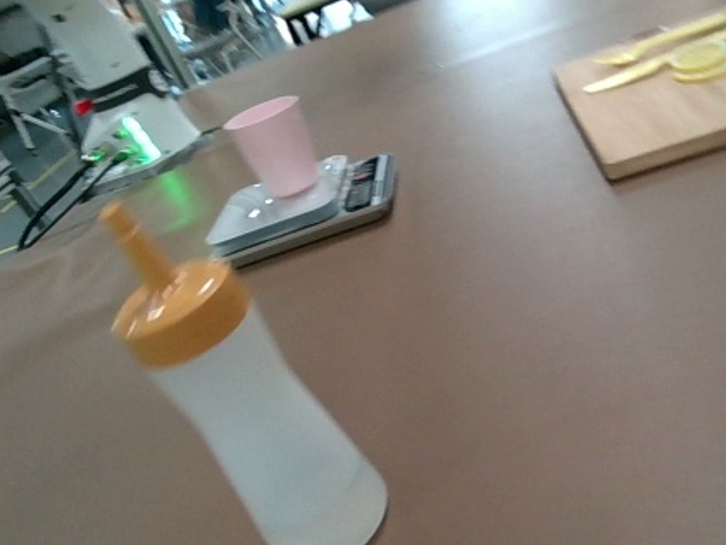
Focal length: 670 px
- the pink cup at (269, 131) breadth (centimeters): 7
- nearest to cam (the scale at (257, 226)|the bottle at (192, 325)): bottle
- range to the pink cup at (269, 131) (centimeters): 65
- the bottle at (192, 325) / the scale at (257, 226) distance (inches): 18
